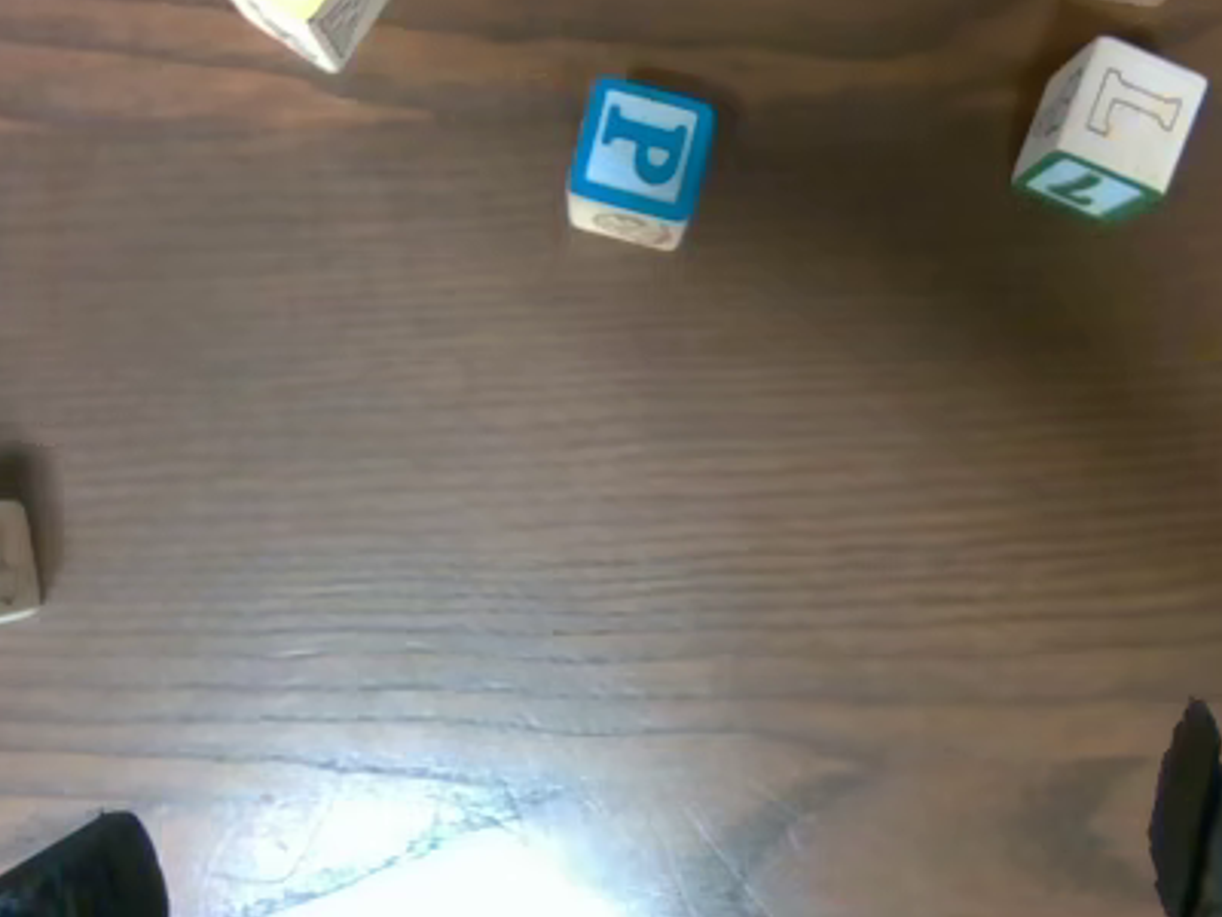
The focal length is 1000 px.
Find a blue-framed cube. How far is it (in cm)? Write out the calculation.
Pixel: (646, 123)
Edges: (579, 148), (701, 179)
Size in pixels = √((701 − 579)² + (179 − 148)²) = 126 px
Real size ≈ 3.0 cm
Depth = focal length × real size ÷ size in pixels = 1000 × 3.0 ÷ 126 = 23.8 cm
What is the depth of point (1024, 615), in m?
0.276
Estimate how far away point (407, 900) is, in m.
0.269
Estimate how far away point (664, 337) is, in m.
0.269
